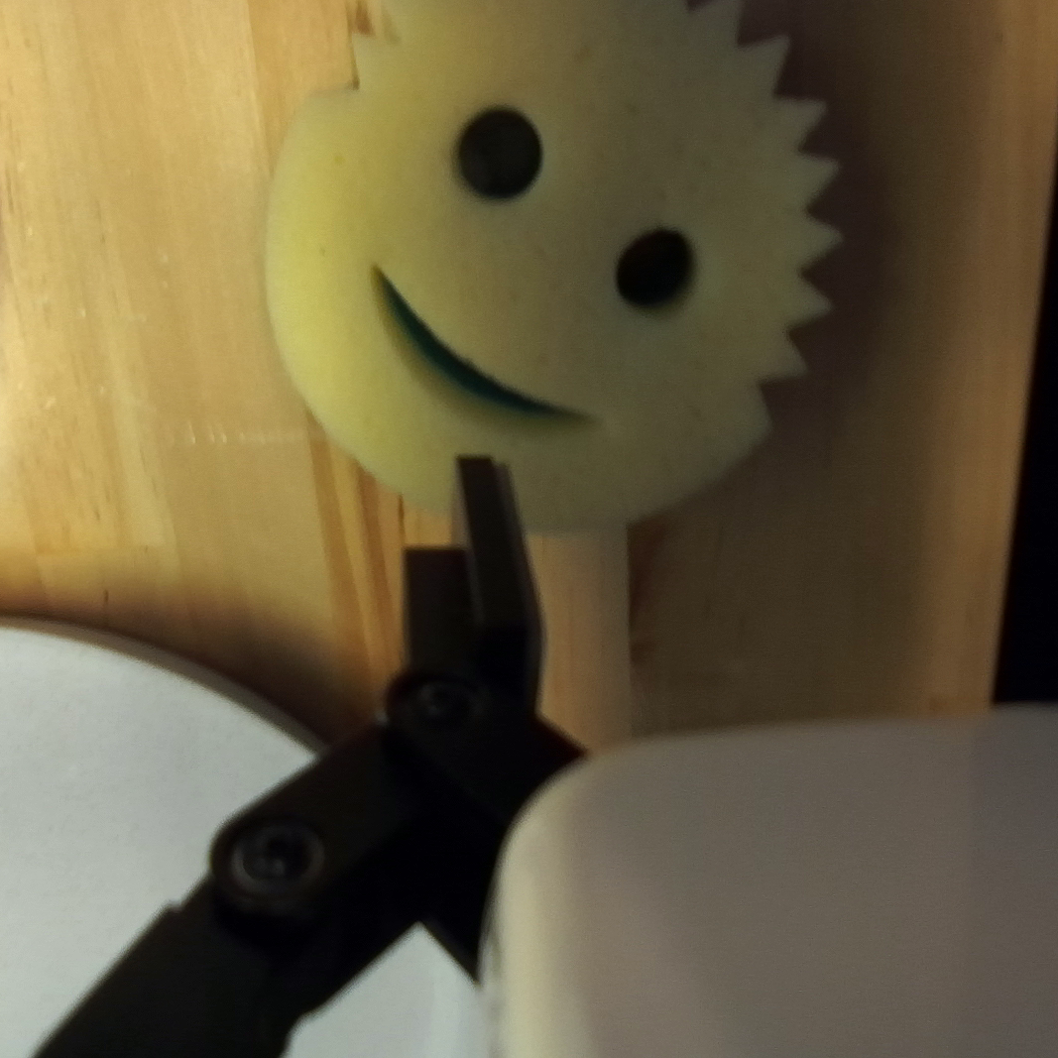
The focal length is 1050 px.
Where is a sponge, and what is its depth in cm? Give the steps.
Location: (542, 286)
Endpoints: (264, 259), (817, 259)
Size in pixels = 817 - 264 = 553 px
True size ≈ 9.8 cm
Depth = focal length × true size / size in pixels = 1050 × 9.8 / 553 = 18.6 cm
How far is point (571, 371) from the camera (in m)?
0.188
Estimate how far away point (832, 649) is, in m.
0.247
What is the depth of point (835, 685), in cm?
25.0
